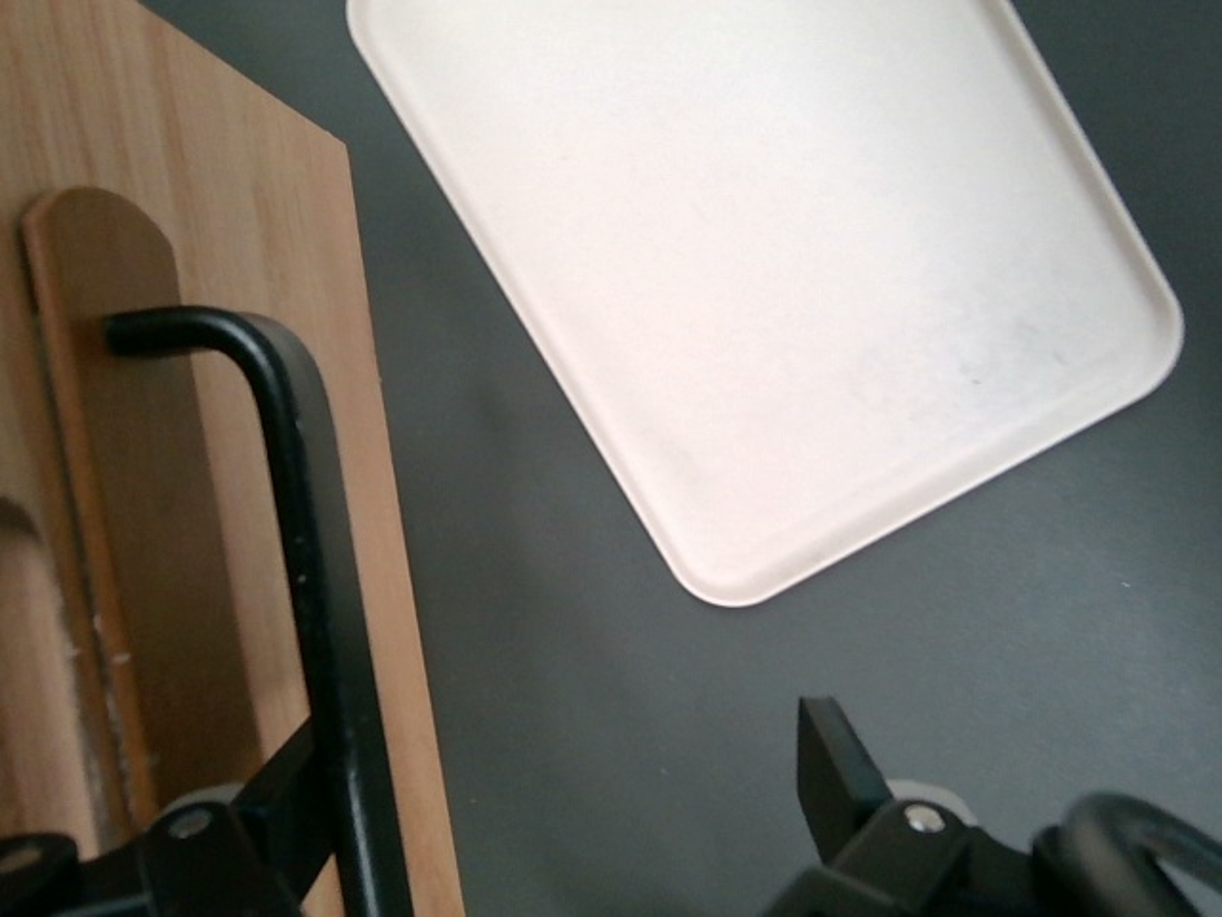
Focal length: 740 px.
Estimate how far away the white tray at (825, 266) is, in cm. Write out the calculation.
True size ≈ 27.7 cm
Opposite edges: (524, 322), (1029, 39)
Apparent size = √((1029 - 524)² + (322 - 39)²) = 579 px
Distance = focal length · true size / apparent size = 740 · 27.7 / 579 = 35.4 cm
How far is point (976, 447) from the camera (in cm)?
36.9
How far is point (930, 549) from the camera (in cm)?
37.9
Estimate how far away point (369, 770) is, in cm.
12.1
